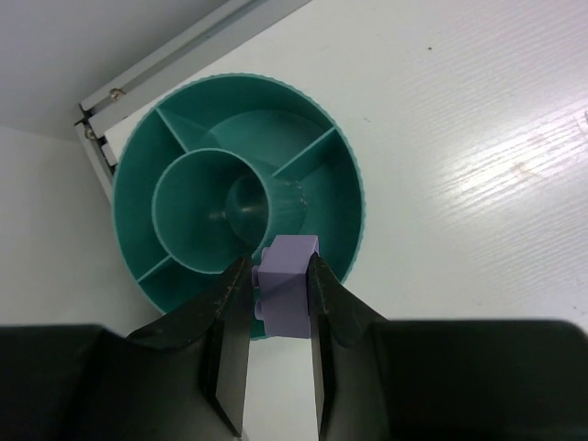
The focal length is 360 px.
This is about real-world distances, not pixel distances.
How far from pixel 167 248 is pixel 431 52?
0.749 ft

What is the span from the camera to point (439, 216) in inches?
10.49

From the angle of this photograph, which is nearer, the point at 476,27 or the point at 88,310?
the point at 476,27

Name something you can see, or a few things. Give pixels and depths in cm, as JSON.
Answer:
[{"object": "metal rail", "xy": [184, 46], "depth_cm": 31.6}, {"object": "bowl", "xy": [138, 175], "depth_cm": 22.0}, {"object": "small pale purple lego brick", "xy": [287, 287], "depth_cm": 13.8}]

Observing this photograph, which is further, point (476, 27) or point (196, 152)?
point (476, 27)

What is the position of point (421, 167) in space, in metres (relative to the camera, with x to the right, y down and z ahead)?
(0.092, -0.040, 0.267)

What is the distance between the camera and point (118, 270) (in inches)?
15.15

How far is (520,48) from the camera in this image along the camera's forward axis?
0.250 metres

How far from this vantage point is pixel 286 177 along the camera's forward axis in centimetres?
21.1

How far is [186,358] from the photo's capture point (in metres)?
0.056

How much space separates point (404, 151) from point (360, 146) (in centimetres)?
3.3

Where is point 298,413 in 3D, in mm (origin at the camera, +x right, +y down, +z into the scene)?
(1, 160, 297)

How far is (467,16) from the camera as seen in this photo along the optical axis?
0.839 ft

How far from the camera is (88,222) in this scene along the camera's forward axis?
1.238ft

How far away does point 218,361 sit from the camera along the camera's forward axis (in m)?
0.077

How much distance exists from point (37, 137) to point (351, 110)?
1.057 feet

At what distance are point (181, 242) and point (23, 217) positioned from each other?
0.214 metres

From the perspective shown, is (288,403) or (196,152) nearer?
(196,152)
